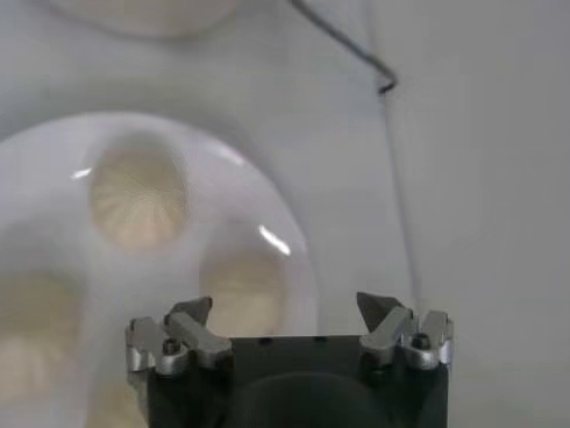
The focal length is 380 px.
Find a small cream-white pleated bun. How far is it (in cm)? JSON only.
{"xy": [8, 329], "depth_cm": 26.9}
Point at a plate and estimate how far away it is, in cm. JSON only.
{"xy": [2, 222], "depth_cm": 27.6}
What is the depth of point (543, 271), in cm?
34.5
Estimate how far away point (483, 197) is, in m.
0.40
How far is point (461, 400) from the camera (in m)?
0.42
